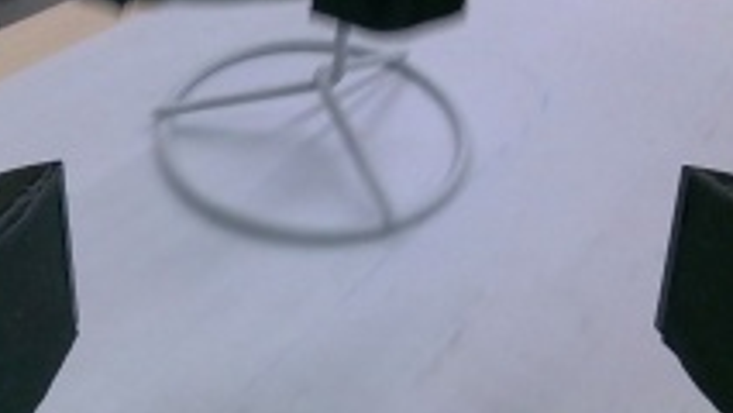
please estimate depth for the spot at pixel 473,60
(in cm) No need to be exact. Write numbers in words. thirty-nine centimetres
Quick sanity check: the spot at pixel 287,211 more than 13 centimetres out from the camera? yes
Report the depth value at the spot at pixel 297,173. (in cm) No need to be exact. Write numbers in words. thirty-one centimetres
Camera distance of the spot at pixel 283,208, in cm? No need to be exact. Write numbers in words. thirty centimetres
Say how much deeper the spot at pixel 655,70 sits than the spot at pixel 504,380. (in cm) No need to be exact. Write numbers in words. fourteen centimetres
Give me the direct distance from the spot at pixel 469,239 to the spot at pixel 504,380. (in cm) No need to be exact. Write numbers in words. six centimetres
